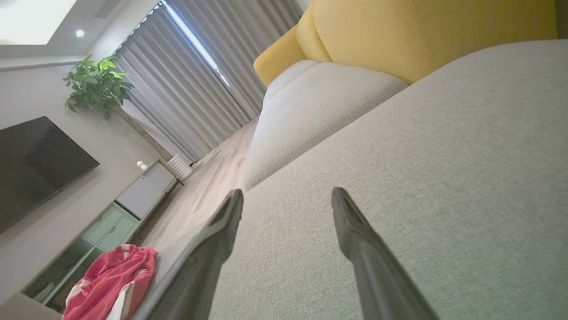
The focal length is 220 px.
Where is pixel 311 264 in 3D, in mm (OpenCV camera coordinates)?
(28, 88, 222)

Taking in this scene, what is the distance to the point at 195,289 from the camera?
0.06 metres

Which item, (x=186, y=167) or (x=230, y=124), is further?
(x=230, y=124)

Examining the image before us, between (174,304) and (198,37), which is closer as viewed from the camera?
(174,304)

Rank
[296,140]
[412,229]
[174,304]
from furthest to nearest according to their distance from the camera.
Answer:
[296,140] → [412,229] → [174,304]

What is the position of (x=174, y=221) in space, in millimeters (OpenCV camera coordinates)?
(-1061, 421, 2096)

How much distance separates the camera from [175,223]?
203.5cm

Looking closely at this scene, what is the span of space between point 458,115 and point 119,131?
380.5 centimetres

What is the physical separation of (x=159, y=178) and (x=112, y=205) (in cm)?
75.6

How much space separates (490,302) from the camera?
0.13 meters

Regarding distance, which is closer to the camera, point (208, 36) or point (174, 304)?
point (174, 304)

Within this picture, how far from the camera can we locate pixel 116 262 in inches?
16.91

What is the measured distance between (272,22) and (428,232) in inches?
147.24

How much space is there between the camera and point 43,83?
7.930ft

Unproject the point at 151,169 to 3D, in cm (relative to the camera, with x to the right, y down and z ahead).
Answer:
(-168.8, -11.1, 275.8)

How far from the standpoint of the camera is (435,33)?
1.504ft

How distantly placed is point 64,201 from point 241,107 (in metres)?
2.58

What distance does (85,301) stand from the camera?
364mm

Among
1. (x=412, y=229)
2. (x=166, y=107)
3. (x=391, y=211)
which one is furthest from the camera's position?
(x=166, y=107)

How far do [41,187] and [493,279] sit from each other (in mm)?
2896

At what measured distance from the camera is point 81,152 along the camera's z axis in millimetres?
2343

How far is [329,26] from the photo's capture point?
105.3cm

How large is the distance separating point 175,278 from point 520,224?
21.1cm
